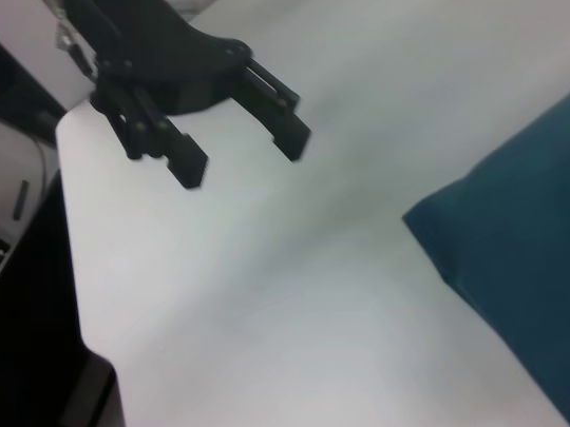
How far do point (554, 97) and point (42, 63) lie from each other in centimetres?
58.8

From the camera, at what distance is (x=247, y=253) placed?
477 millimetres

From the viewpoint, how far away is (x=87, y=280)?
562mm

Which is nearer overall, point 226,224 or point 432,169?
point 432,169

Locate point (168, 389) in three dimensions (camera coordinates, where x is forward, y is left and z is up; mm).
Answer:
(436, 78, -118)

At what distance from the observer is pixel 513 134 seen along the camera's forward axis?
40.7cm

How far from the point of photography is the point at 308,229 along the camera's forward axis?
0.450m

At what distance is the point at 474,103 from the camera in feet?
1.453

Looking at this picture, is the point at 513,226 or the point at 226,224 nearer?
the point at 513,226

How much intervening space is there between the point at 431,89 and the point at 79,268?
0.342 meters

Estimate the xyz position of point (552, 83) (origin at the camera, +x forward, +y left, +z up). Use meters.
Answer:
(0.411, -0.173, 0.084)

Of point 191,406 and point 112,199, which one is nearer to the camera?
point 191,406

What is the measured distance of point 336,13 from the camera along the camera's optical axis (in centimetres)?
62.0

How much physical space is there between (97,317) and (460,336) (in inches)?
11.88

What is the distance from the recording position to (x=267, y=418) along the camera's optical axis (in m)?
0.381

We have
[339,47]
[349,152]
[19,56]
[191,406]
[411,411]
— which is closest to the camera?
[411,411]

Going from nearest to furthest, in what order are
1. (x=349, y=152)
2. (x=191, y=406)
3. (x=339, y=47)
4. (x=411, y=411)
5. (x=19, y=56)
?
(x=411, y=411)
(x=191, y=406)
(x=349, y=152)
(x=339, y=47)
(x=19, y=56)

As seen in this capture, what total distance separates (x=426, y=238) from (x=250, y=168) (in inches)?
7.65

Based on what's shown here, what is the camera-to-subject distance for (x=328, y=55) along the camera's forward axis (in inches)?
22.77

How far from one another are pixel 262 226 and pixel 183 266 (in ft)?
0.250

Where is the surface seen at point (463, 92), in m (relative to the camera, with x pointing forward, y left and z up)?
(0.455, -0.129, 0.087)

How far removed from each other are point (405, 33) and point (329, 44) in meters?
0.081

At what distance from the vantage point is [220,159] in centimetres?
57.0
